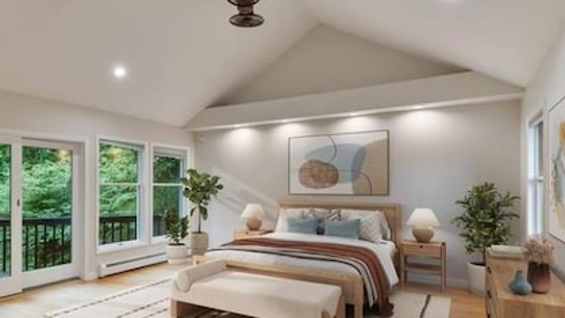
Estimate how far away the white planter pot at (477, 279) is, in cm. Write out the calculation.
Edge pixels: (476, 262), (476, 294)
Real span ≈ 38.6 cm
Span in the image = 294 - 262 = 32 px
Focal length ≈ 380 px
Distance from the camera = focal length * real span / span in the image = 380 * 38.6 / 32 = 458.4 cm
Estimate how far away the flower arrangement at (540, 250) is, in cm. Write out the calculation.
Edge pixels: (522, 250), (554, 250)
Real span ≈ 18.4 cm
Span in the image = 554 - 522 = 32 px
Distance from the camera = focal length * real span / span in the image = 380 * 18.4 / 32 = 218.5 cm
